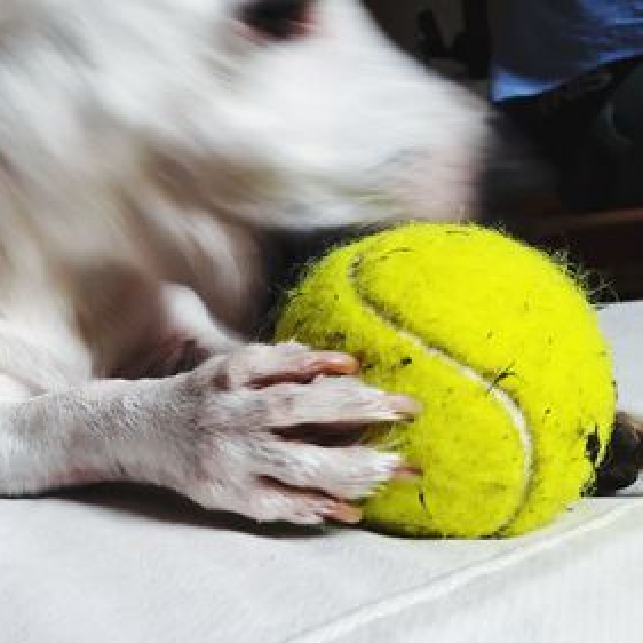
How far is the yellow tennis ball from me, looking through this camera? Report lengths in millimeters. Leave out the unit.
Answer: 347
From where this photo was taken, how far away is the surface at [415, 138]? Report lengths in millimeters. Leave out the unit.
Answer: 412
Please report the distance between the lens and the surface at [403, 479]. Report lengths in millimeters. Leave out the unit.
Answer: 346
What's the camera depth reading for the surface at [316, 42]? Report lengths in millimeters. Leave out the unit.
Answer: 417
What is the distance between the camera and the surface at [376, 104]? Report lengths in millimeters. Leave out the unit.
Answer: 414
